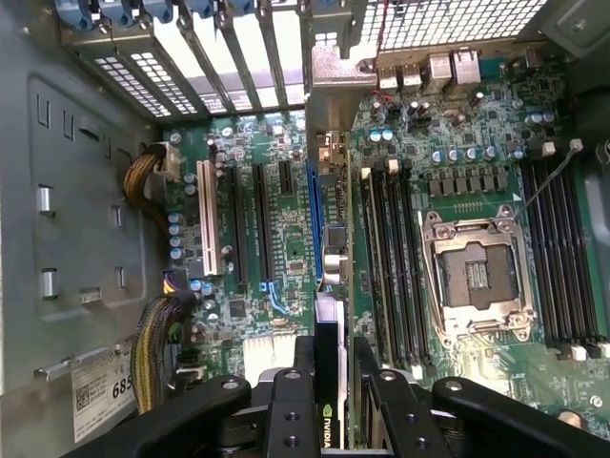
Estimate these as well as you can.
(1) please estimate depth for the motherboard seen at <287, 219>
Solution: About 11.3 inches from the camera.
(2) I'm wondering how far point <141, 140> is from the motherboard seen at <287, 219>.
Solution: I'd say 4.8 inches.
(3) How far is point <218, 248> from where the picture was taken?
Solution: Estimated at 11.1 inches.
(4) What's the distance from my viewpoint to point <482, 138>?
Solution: Approximately 11.4 inches.
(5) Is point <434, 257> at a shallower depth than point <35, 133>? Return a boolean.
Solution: False
